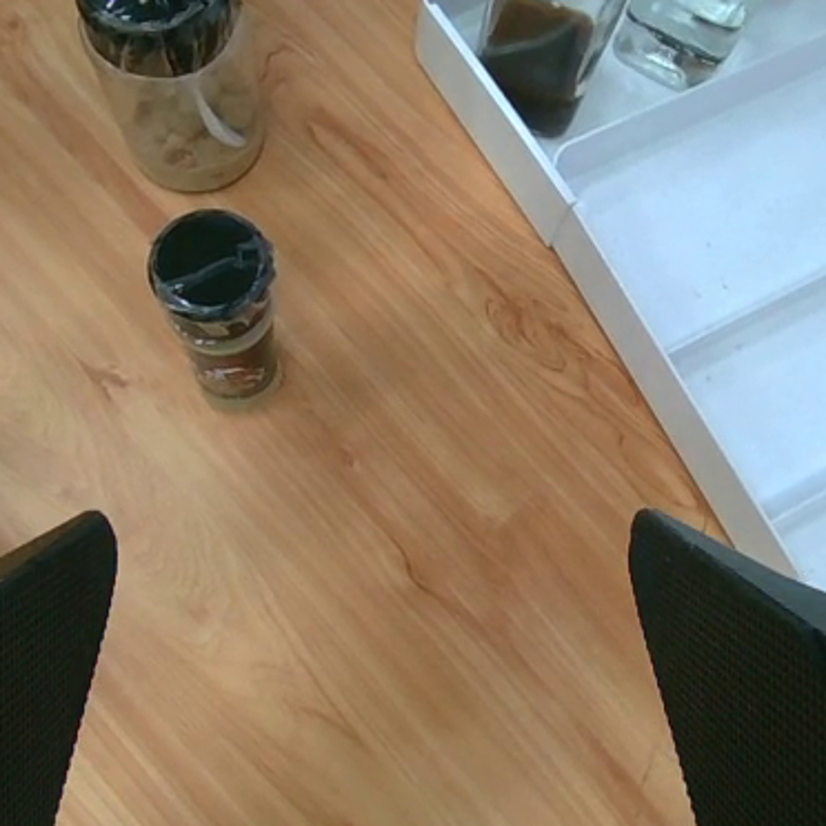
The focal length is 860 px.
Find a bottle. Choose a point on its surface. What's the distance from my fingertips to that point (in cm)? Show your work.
Where the fingertips would meet: pixel (372, 542), depth ~ 14.9 cm
Bottle: pixel (169, 45), depth ~ 30.9 cm
Forward = object depth - fingertip depth = 30.9 - 14.9 = 16.0 cm
Right of the fingertips ~ -7.5 cm
Down from the fingertips ~ -15.7 cm
Straight-line distance = sqrt(forward**2 + right**2 + down**2) = sqrt(16.0**2 + (-7.5)**2 + (-15.7)**2) = 23.6 cm
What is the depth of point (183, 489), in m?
0.37
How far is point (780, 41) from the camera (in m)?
0.44
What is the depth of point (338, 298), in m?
0.40
